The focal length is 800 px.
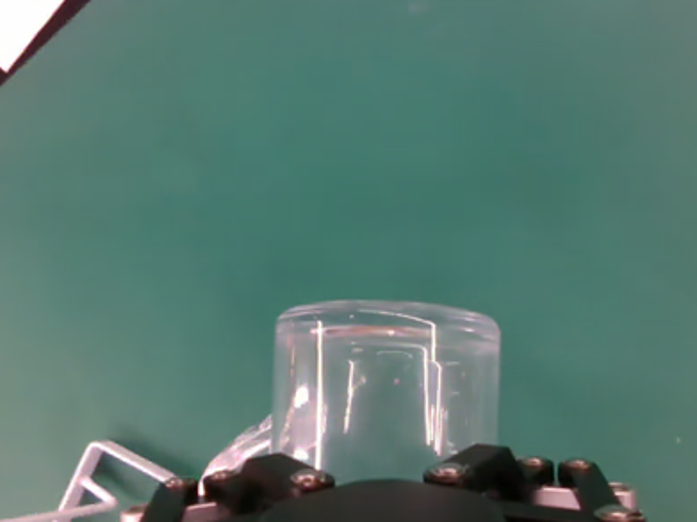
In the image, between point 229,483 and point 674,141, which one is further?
point 674,141

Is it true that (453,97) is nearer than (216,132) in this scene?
Yes

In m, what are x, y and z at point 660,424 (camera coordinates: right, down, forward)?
(0.151, 0.079, 0.385)

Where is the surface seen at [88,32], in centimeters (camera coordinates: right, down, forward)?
(-16.1, -14.1, 50.7)

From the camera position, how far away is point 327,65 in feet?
1.519

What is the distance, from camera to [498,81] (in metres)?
0.435

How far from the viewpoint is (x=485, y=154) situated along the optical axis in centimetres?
43.0

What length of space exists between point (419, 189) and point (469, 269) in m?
0.052

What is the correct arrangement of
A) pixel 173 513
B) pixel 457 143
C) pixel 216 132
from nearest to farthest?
pixel 173 513 → pixel 457 143 → pixel 216 132

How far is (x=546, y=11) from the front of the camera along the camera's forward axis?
17.15 inches

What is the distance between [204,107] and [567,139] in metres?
0.211

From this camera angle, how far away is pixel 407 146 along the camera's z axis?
442 mm

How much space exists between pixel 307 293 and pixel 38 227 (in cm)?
17.4

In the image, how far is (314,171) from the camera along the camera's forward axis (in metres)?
0.454

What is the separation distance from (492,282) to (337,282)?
0.276ft

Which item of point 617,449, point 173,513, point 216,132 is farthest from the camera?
point 216,132

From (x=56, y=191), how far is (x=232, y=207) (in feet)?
0.373

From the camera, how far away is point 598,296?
1.321 ft

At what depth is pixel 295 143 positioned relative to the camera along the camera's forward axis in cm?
46.0

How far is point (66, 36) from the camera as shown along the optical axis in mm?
511

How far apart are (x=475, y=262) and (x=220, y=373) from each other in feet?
0.500

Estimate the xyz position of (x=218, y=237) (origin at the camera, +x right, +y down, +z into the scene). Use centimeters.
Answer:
(-7.4, -1.3, 46.2)

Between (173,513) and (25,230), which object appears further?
(25,230)
